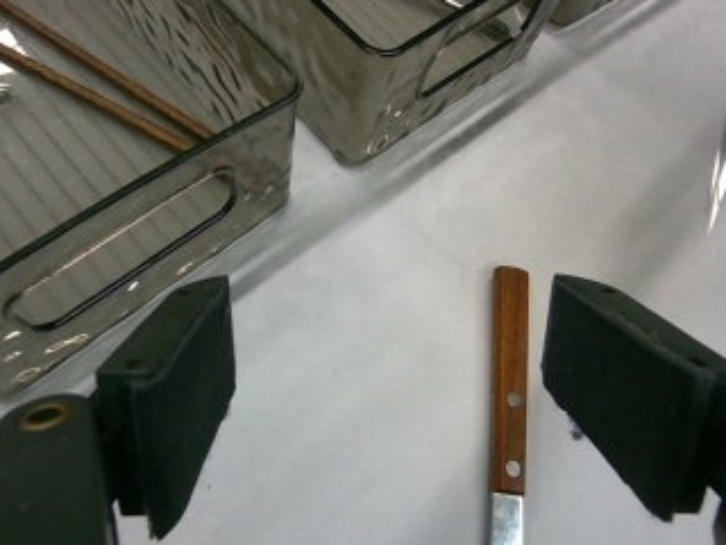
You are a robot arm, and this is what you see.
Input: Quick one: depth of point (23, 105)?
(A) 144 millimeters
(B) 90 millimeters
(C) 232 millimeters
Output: C
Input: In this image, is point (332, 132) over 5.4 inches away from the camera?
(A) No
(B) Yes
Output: B
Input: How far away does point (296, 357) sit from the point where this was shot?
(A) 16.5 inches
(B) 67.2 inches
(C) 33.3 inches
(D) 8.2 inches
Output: D
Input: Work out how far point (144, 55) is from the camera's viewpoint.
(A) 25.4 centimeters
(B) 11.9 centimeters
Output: A
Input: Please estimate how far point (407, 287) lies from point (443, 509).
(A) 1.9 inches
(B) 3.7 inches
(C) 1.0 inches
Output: B
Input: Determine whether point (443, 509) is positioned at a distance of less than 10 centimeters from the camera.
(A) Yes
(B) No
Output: B
